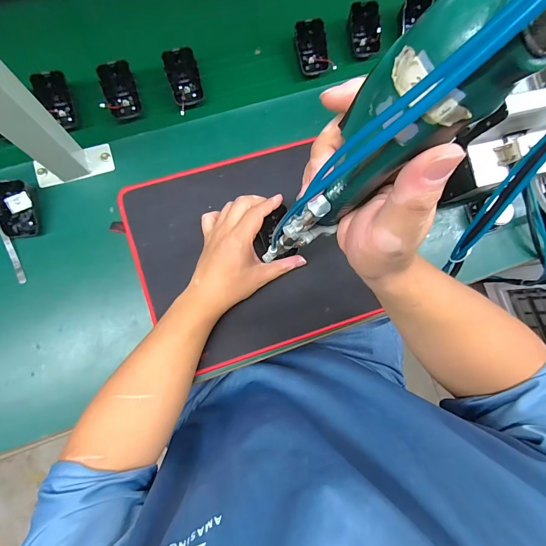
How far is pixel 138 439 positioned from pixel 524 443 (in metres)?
0.35

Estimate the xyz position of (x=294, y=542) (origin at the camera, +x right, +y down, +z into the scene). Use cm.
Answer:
(1.3, 16.8, 20.5)

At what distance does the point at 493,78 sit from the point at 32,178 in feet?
1.62

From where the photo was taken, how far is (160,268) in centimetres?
43.0

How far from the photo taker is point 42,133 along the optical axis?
1.062 feet

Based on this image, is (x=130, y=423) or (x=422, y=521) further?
(x=130, y=423)

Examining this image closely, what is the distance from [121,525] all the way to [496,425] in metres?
0.34

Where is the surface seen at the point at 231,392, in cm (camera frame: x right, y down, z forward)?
(-6.0, 16.9, 46.1)

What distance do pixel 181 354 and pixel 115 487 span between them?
0.14 metres

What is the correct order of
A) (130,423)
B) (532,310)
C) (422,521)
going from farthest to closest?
(532,310) > (130,423) > (422,521)

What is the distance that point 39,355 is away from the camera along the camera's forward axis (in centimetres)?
39.6

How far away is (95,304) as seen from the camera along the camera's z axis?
41.2 cm

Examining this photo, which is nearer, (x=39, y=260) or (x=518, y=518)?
(x=518, y=518)

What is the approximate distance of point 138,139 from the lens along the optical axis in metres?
0.44

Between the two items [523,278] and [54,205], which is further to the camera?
[523,278]

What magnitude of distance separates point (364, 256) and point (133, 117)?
1.291ft

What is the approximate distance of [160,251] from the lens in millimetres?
430

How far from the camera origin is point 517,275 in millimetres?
596

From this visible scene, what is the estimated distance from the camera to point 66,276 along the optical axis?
1.351 ft

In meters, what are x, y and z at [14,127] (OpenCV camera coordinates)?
(-0.245, -0.137, 0.299)

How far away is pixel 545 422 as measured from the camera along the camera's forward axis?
0.27m

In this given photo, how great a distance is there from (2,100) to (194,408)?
453 mm

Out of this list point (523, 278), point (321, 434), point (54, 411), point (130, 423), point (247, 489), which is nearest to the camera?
point (247, 489)
